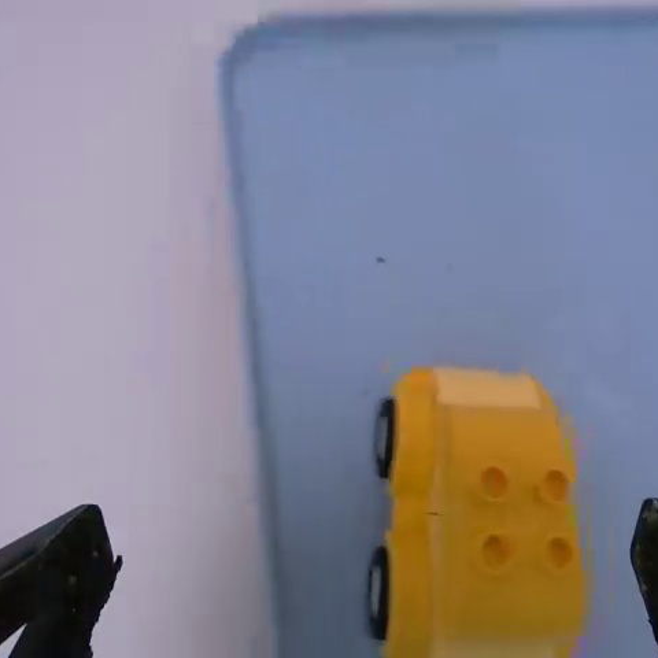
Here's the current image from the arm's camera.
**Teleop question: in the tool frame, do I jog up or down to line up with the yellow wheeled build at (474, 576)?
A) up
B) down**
B

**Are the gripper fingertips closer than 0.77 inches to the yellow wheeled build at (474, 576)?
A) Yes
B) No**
B

